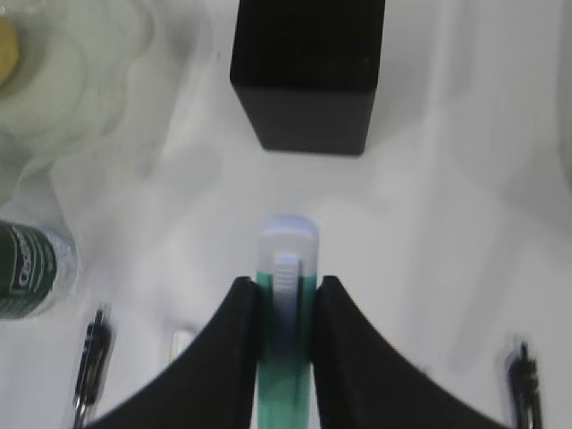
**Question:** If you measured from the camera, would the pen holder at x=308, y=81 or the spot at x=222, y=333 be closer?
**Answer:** spot at x=222, y=333

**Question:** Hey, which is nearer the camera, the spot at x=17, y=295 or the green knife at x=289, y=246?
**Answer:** green knife at x=289, y=246

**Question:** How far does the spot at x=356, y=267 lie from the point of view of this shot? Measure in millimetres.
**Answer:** 299

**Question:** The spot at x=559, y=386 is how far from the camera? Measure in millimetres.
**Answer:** 271

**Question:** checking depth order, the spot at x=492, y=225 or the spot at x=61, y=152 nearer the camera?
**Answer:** spot at x=492, y=225

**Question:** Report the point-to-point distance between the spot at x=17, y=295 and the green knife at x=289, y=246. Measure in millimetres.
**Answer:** 229

